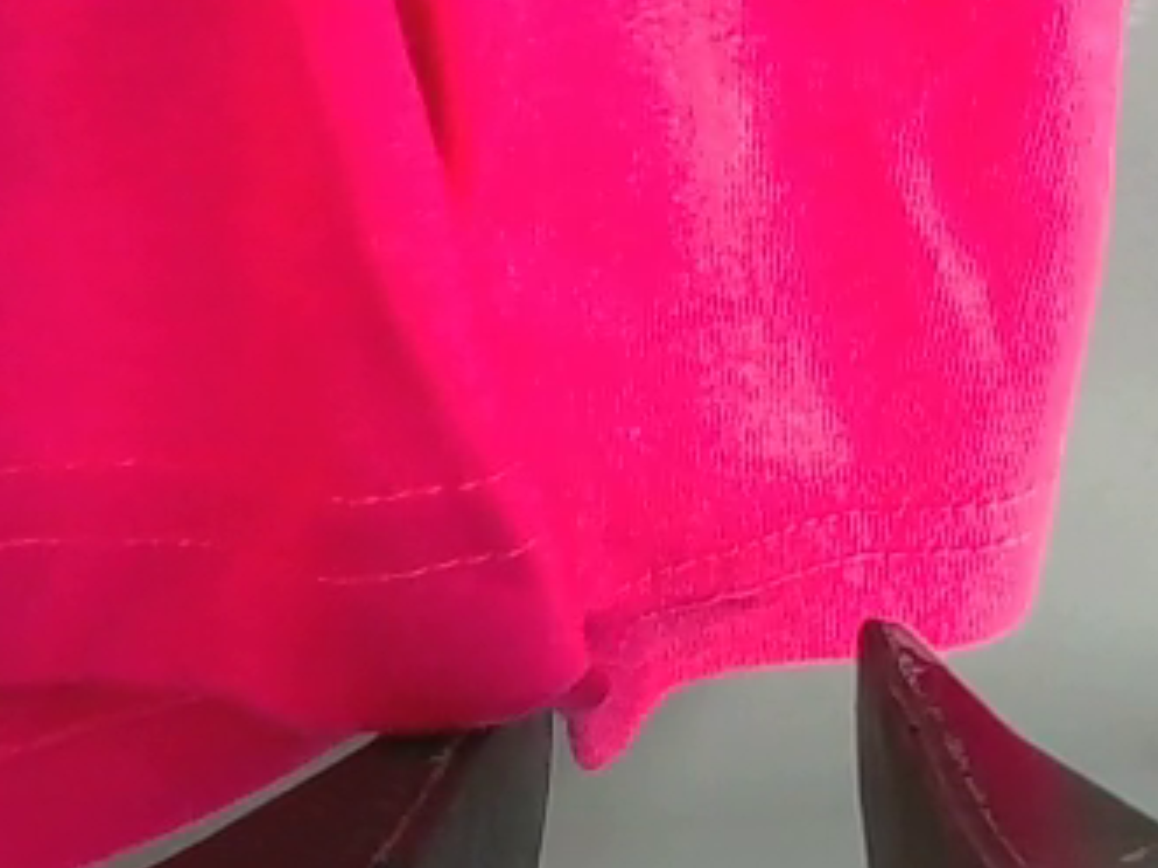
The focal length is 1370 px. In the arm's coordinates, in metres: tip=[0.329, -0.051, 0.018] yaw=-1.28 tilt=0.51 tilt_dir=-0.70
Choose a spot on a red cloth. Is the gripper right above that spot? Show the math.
Red cloth: at (306, 187)
Going straight down, the gripper lands at: (694, 661)
Gap right in the image ≈ -0.032 m
Gap up in the image ≈ 0.063 m
Image right, in the arm's axes = (cos(yaw), sin(yaw)) = (cos(-1.28), sin(-1.28)) = (0.287, -0.958)
Image up, in the arm's axes = (-sin(yaw), cos(yaw)) = (0.958, 0.287)
Move = gap right × image right + gap up × image up = -0.032 × (0.287, -0.958) + 0.063 × (0.958, 0.287) = (0.051, 0.049) m
New position = tip + move = (0.329, -0.051) + (0.051, 0.049) = (0.380, -0.002) m
Distance to move = √(0.051² + 0.049²) = 0.071 m
Lined up (within 0.02 m)? 0.071 ≥ 0.02, so no
